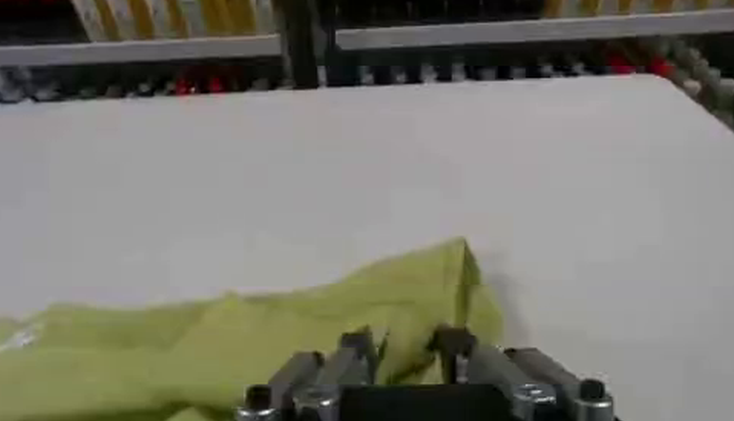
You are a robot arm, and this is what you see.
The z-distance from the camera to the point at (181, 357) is 28 cm.
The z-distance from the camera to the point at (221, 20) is 110 cm.
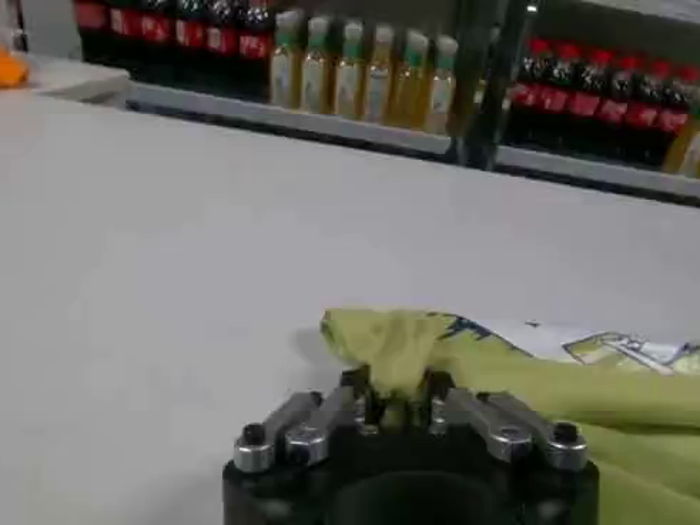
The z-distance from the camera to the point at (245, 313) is 27 cm.
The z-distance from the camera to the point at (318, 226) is 39 cm.
